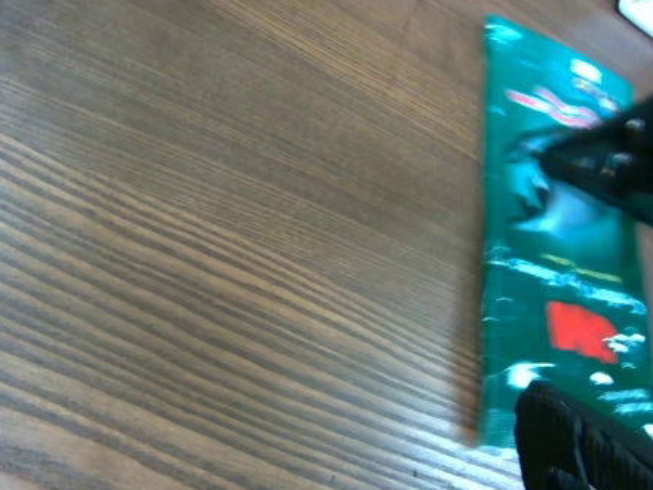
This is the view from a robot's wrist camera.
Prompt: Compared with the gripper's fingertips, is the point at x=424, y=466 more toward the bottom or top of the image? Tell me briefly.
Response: The point at x=424, y=466 is closer to the bottom edge than the gripper's fingertips.

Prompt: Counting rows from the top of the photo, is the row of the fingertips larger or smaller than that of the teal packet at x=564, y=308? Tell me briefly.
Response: The row number is larger for the fingertips.

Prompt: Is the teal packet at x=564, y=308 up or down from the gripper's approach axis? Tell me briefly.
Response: Move the gripper down.

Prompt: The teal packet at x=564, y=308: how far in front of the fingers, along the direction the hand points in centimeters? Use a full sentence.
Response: In the pointing direction, the distance still to close between the jaws and the teal packet at x=564, y=308 is 18.7 centimeters.

